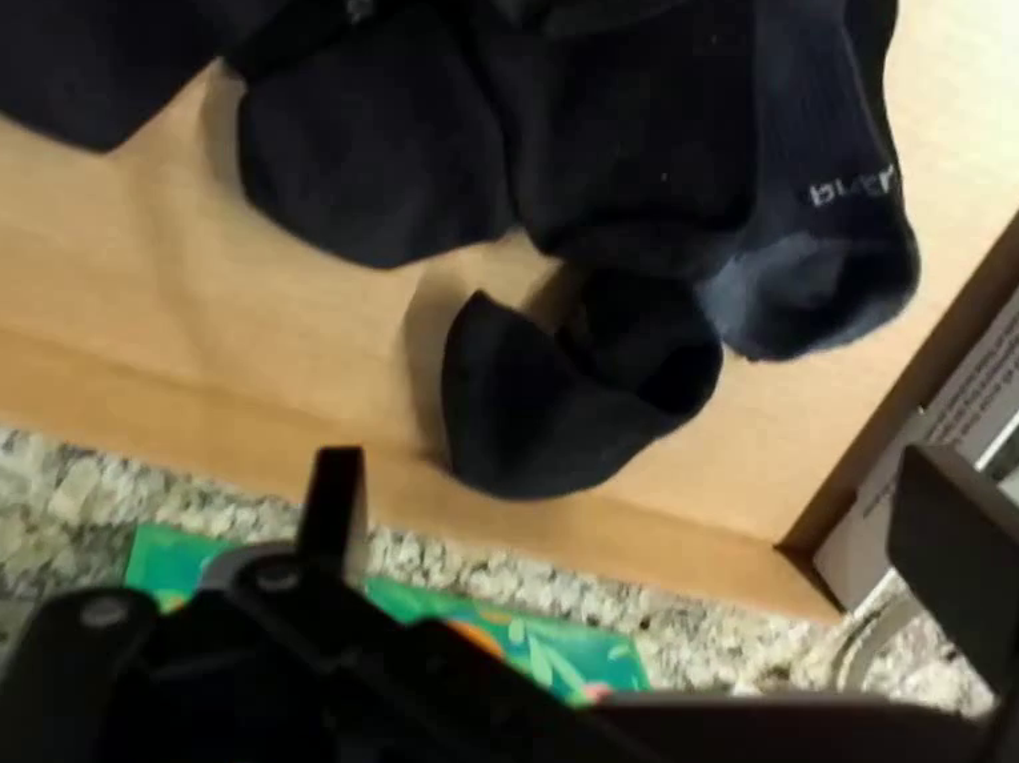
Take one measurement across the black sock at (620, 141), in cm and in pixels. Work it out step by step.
True size ≈ 7.4 cm
Endpoints: (509, 164), (753, 115)
Size in pixels = √((753 − 509)² + (164 − 115)²) = 249 px
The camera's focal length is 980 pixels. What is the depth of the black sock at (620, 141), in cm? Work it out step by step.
Distance from the camera = focal length × true size ÷ size in pixels = 980 × 7.4 ÷ 249 = 29.1 cm
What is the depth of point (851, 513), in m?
0.411
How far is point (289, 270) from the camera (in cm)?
33.3
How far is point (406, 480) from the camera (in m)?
0.371
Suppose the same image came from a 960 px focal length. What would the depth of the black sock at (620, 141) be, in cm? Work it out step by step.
Distance from the camera = focal length × true size ÷ size in pixels = 960 × 7.4 ÷ 249 = 28.5 cm
